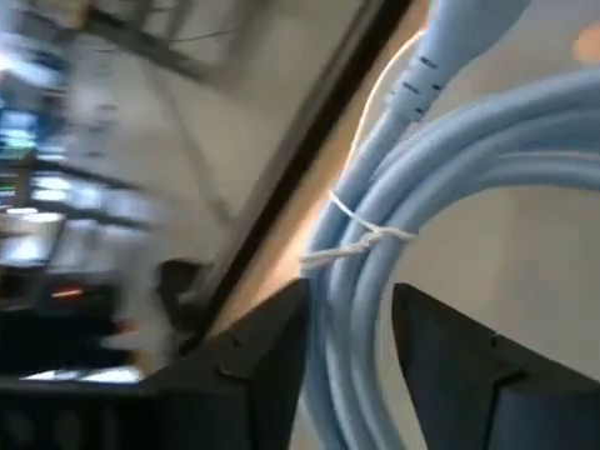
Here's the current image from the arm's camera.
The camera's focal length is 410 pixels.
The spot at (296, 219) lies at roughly 26.0 centimeters from the camera.
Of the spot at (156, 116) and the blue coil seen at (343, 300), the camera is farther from the spot at (156, 116).
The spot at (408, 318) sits 9.1 centimeters from the camera.
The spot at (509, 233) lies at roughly 14.9 centimeters from the camera.
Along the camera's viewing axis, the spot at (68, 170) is 327.8 centimeters out.
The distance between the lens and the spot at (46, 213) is 294.3 centimeters.
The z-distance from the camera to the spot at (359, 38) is 22.7 centimeters.
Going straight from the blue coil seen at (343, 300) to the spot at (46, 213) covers 339.4 centimeters.
